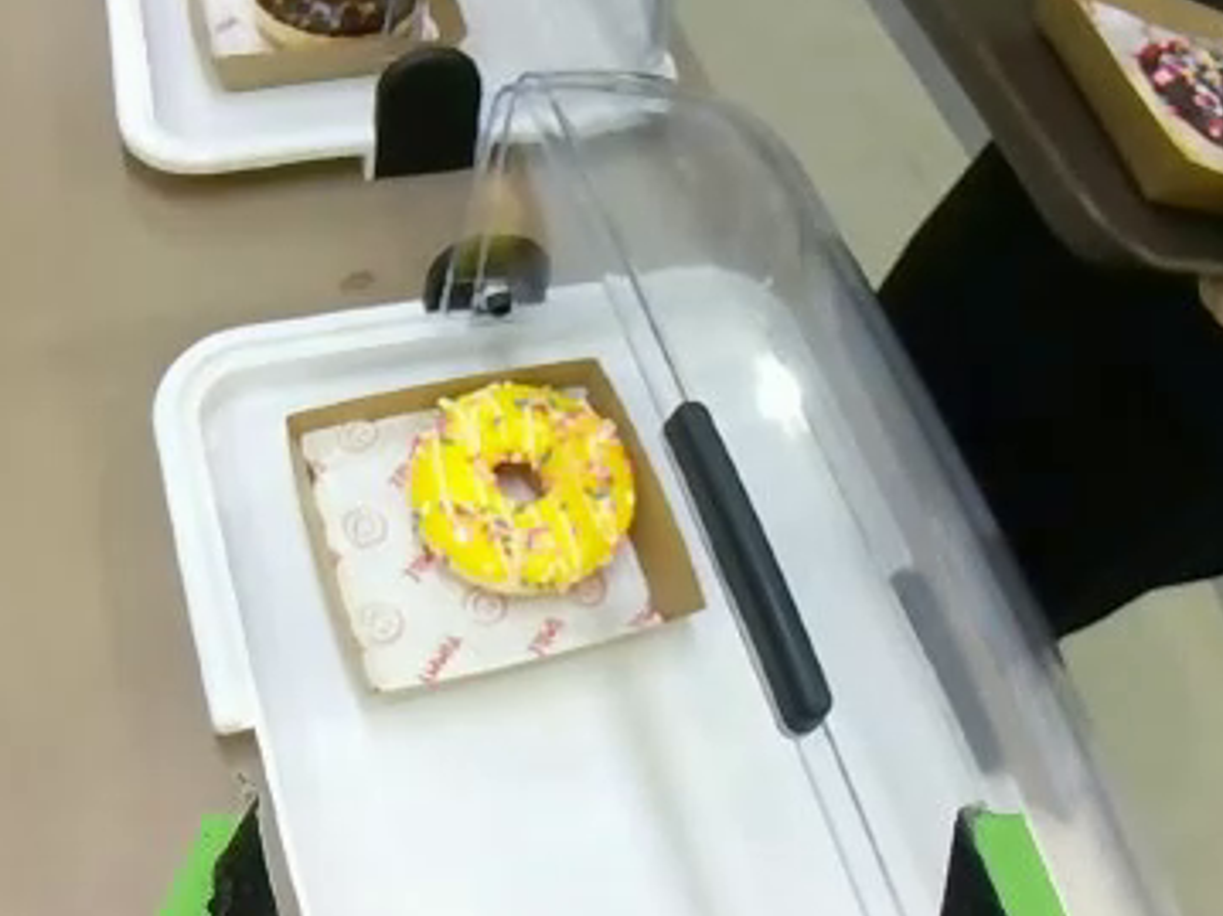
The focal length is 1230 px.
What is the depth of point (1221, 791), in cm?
154.4
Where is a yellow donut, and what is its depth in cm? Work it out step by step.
Position in the image: (502, 543)
Opposite edges: (410, 486), (631, 486)
Apparent size = 631 − 410 = 221 px
True size ≈ 9.1 cm
Depth = focal length × true size ÷ apparent size = 1230 × 9.1 ÷ 221 = 50.6 cm
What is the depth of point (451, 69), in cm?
57.9
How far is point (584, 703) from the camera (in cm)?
49.2
